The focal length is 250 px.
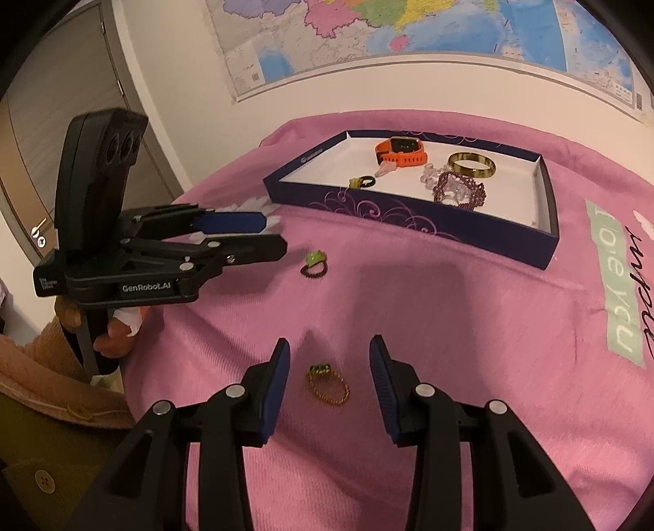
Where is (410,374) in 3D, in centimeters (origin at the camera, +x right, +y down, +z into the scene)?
(3.1, 3.5, 8.6)

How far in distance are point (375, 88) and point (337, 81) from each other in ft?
0.276

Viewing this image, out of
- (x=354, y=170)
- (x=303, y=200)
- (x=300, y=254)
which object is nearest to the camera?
(x=300, y=254)

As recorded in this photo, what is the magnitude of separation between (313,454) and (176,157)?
4.784ft

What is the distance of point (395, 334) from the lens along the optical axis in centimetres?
13.9

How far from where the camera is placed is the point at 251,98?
52.6 centimetres

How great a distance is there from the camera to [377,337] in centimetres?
11.0

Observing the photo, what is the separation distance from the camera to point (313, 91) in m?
0.428

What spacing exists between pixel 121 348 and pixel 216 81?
2.602 feet

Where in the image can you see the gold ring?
(327, 386)

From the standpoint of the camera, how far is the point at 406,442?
64 mm

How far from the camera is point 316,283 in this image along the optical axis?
18.1 cm

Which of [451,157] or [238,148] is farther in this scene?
[238,148]

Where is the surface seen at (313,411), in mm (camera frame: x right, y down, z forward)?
(-8, 67, 119)

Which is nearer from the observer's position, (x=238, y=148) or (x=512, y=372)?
(x=512, y=372)

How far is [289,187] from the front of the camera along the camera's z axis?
0.828 ft

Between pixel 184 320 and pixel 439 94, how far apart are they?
0.474 metres

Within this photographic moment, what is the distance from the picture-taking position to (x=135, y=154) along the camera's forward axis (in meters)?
0.126
